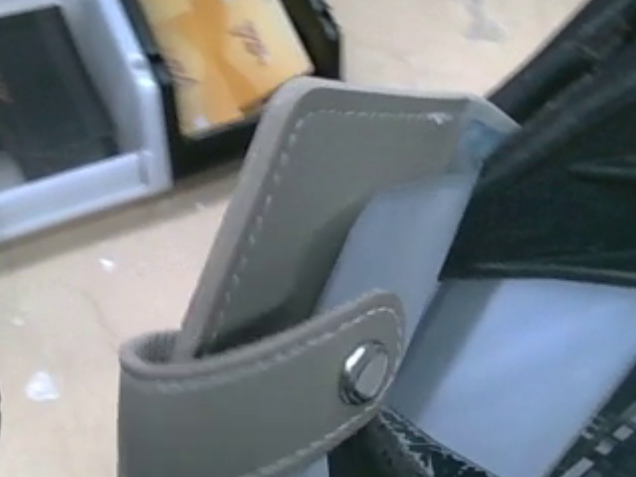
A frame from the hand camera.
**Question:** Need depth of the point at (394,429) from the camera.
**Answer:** 12.3 cm

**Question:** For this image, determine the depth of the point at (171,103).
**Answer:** 44.1 cm

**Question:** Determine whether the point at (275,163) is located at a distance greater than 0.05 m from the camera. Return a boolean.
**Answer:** true

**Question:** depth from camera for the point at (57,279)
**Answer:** 45.6 cm

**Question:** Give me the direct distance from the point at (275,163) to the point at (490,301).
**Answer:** 8.7 cm

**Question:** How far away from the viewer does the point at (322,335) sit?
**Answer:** 10.5 cm

